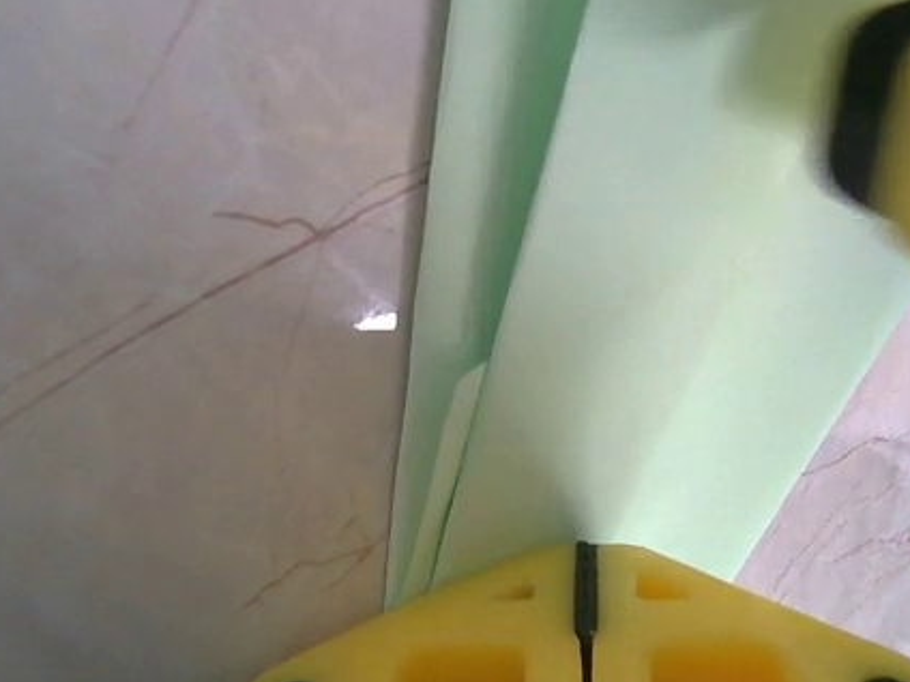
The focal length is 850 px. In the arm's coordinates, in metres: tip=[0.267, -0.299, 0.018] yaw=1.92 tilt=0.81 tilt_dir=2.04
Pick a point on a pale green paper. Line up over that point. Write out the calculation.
Pale green paper: pixel (702, 307)
Where the gripper would land: (566, 578)
Error right in the image ≈ 0.021 m
Error up in the image ≈ 0.028 m
Image right, in the arm's axes = (cos(yaw), sin(yaw)) = (cos(1.92), sin(1.92)) = (-0.342, 0.940)
Image up, in the arm's axes = (-sin(yaw), cos(yaw)) = (-0.940, -0.342)
Move = error right × image right + error up × image up = 0.021 × (-0.342, 0.940) + 0.028 × (-0.940, -0.342) = (-0.034, 0.010) m
Target = tip + move = (0.267, -0.299) + (-0.034, 0.010) = (0.233, -0.289) m
Distance to move = √((-0.034)² + 0.010²) = 0.035 m
Lined up before the move (within 0.02 m)? 0.035 ≥ 0.02, so no
